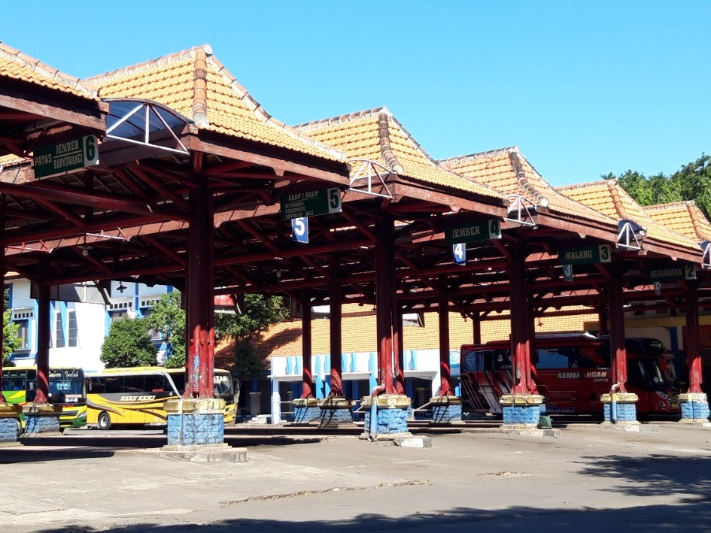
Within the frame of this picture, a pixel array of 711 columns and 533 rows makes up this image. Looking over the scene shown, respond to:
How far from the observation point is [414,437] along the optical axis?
2286 cm

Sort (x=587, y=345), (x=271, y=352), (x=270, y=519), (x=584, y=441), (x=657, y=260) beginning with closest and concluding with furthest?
(x=270, y=519), (x=584, y=441), (x=657, y=260), (x=587, y=345), (x=271, y=352)

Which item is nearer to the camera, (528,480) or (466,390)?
(528,480)

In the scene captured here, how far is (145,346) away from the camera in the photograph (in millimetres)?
54874

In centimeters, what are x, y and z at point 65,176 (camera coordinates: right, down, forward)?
(-585, -182, 2039)

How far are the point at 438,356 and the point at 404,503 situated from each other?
34.8m

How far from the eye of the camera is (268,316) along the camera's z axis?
53.5 m

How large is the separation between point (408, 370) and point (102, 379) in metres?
14.3

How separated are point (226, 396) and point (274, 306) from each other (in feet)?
36.6

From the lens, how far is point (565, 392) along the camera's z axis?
129ft

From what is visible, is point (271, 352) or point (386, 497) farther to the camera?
point (271, 352)

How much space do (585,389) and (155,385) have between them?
18.6m

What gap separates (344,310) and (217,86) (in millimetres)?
41366

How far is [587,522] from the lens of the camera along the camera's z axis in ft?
36.9

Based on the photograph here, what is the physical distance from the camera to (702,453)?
23.3 metres

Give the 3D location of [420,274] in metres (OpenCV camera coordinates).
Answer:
(2.00, 0.23, 31.60)

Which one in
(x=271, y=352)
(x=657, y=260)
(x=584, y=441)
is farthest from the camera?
(x=271, y=352)

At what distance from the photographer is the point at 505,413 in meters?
27.8

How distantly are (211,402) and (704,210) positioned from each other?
4506 cm

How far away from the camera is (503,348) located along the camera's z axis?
136 ft

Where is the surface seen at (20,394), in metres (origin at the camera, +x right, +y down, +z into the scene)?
(-13.60, 5.20, 41.04)

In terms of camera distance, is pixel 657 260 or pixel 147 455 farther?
pixel 657 260

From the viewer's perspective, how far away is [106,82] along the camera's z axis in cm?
2116
